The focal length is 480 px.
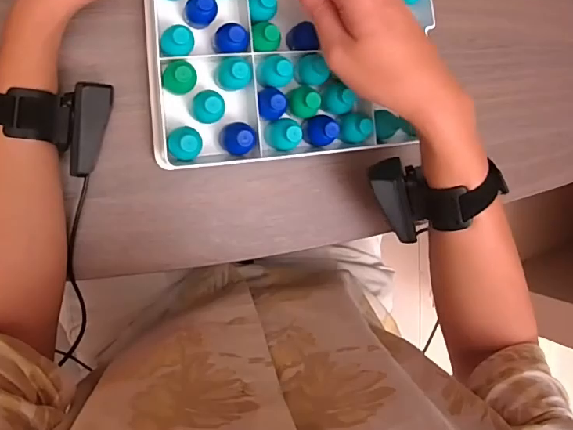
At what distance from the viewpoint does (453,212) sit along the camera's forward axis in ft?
1.119

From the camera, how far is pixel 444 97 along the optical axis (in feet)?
1.017

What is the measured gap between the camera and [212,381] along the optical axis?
0.983ft

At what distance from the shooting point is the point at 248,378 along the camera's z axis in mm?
310

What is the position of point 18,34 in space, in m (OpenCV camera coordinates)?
(-0.187, -0.119, 0.280)

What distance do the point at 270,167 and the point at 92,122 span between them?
0.154 m

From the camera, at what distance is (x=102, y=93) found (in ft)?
1.067

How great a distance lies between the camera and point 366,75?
30.5cm

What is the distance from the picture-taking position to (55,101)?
312 mm

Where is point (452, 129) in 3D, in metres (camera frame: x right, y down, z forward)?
(0.115, -0.055, 0.315)

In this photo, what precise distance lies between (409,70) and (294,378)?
0.710 feet

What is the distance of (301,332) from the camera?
0.370 meters

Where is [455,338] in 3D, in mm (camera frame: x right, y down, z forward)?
(153, 117, 411)

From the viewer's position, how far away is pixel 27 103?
291 millimetres
